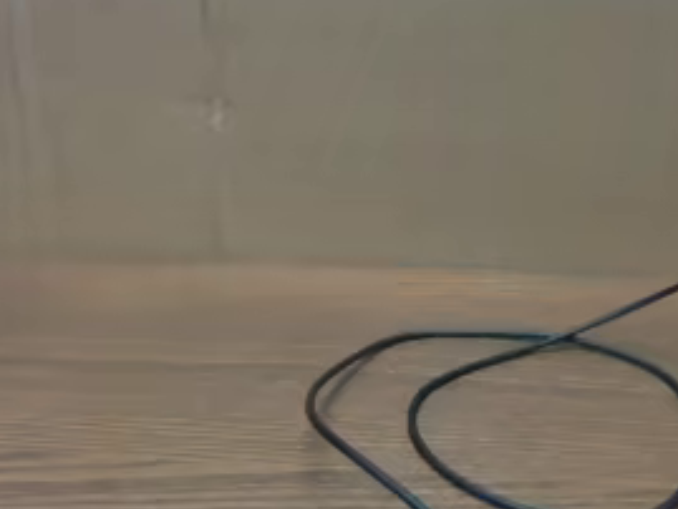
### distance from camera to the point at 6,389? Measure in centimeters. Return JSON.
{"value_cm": 49}

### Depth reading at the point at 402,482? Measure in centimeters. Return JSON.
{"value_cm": 39}

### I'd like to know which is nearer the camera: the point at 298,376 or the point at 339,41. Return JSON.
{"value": "point at 298,376"}

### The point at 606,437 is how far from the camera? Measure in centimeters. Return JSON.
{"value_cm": 42}

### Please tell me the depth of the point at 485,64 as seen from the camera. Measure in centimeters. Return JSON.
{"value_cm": 57}

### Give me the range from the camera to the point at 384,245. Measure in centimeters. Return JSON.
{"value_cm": 63}

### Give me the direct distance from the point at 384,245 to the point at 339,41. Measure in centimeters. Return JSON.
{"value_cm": 15}

